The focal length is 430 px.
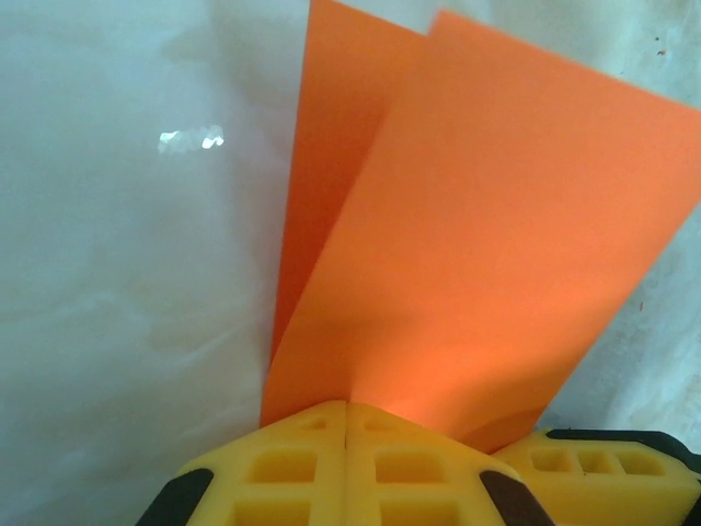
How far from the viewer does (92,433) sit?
2.60 inches

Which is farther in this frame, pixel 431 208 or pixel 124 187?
pixel 431 208

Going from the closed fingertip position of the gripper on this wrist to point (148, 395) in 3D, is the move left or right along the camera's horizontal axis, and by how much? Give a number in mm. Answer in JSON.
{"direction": "left", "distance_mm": 32}

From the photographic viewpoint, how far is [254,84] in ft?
0.211

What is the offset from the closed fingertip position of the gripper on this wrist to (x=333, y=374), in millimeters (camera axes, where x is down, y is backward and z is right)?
(-13, 8, -3)

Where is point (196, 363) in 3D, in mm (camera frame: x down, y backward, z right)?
(16, -72, -25)

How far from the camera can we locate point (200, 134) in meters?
0.062

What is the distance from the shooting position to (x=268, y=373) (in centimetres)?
8.1

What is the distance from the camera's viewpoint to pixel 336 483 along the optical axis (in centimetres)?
6.0

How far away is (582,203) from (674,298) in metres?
0.125

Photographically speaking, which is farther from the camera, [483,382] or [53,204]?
[483,382]

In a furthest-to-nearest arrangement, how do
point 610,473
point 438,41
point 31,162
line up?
point 610,473
point 438,41
point 31,162

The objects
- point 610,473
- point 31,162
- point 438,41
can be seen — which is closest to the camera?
point 31,162

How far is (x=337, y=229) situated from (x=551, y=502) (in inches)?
3.46

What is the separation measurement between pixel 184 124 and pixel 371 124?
0.102 ft

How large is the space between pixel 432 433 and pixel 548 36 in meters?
0.089

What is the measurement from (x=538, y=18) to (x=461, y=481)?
0.308 feet

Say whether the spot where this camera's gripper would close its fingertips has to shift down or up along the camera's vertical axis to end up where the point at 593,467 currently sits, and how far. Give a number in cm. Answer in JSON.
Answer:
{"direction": "down", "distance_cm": 1.9}

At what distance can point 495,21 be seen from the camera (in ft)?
0.283

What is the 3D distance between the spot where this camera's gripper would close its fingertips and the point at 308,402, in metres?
0.013

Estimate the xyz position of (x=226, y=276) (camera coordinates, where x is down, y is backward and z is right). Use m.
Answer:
(0.002, -0.071, -0.019)

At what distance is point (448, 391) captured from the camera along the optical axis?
0.105 meters

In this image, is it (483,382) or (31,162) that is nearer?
(31,162)

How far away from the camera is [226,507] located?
56 mm

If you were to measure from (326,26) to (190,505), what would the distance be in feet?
0.236

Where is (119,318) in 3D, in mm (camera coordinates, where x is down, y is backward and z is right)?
(8, -64, -33)

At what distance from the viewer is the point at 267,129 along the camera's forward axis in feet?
0.222
